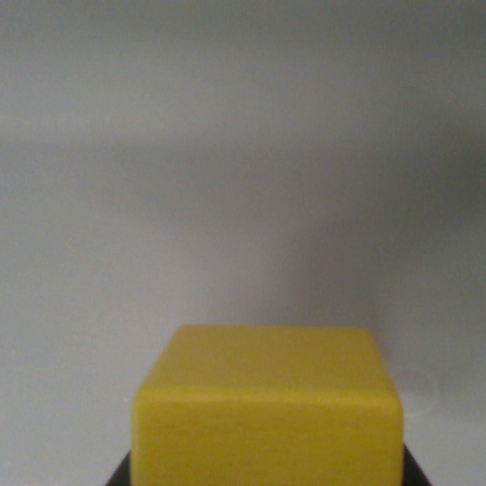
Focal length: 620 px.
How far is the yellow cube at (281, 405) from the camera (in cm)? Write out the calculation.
Real size ≈ 4.2 cm
Endpoints: (133, 405), (400, 405)
Size in the image = 400 - 133 = 267 px
Depth = focal length * real size / size in the image = 620 * 4.2 / 267 = 9.8 cm
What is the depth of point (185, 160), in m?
0.165
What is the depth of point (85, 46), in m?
0.163
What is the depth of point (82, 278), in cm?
17.3
